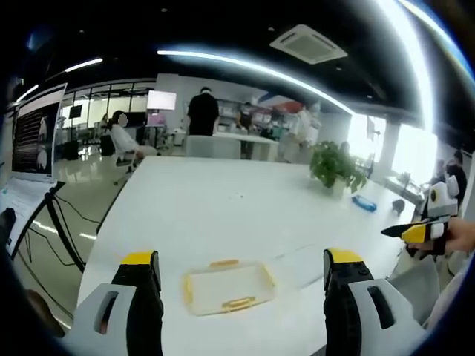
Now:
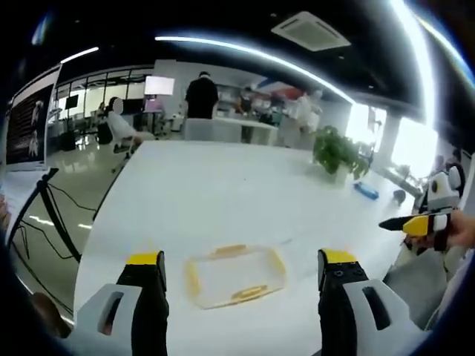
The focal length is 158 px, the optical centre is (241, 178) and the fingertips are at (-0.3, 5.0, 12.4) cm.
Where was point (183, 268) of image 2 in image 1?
[180, 279]
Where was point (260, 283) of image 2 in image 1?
[249, 295]
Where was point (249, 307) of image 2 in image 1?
[238, 316]
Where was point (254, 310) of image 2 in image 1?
[243, 319]
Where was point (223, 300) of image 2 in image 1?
[214, 308]
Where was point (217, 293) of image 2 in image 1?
[210, 302]
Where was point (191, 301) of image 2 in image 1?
[186, 308]
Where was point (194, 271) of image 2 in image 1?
[189, 282]
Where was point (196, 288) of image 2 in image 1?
[190, 296]
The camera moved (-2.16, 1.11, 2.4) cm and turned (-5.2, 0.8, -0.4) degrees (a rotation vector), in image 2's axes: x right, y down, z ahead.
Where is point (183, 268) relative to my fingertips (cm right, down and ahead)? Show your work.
Same point in image 1: (180, 279)
Lens distortion: too large to triangulate
Depth by eye ~ 24.0 cm
Right of the camera ~ -10.7 cm
Down from the camera ~ 16.7 cm
From the fingertips = (right, down, depth) - fingertips = (-10.7, 16.7, 24.0) - (-0.3, 5.0, 12.4) = (-10.4, 11.7, 11.6) cm
Is that point where the fingertips would close? no
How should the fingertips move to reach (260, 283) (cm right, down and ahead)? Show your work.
Same point in image 1: (249, 295)
Lens distortion: too large to triangulate
Depth by eye ~ 23.9 cm
Right of the camera ~ 3.5 cm
Down from the camera ~ 19.3 cm
From the fingertips = (right, down, depth) - fingertips = (3.5, 19.3, 23.9) - (-0.3, 5.0, 12.4) = (3.8, 14.3, 11.5) cm
Is that point where the fingertips would close? no
